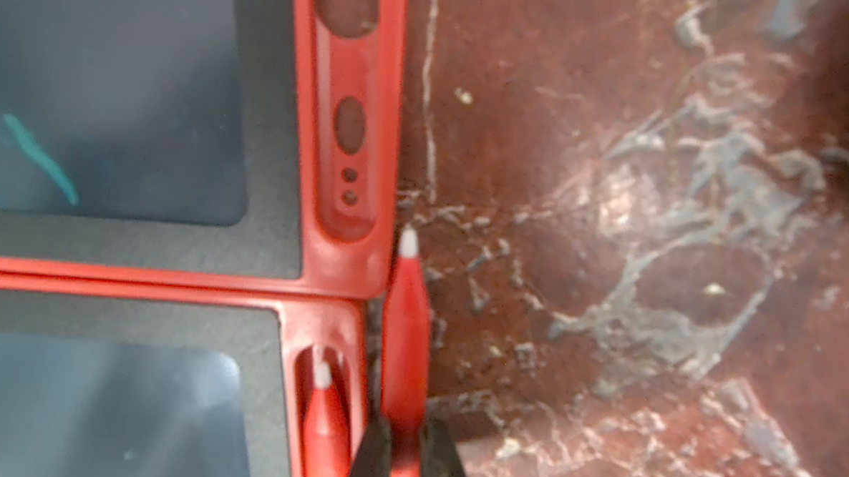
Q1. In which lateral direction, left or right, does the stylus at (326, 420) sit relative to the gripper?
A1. Looks like left.

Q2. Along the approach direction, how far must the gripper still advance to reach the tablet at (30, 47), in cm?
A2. 1.3 centimetres in the pointing direction.

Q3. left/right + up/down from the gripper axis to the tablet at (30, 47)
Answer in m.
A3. Go 0.060 metres to the left and 0.070 metres up.

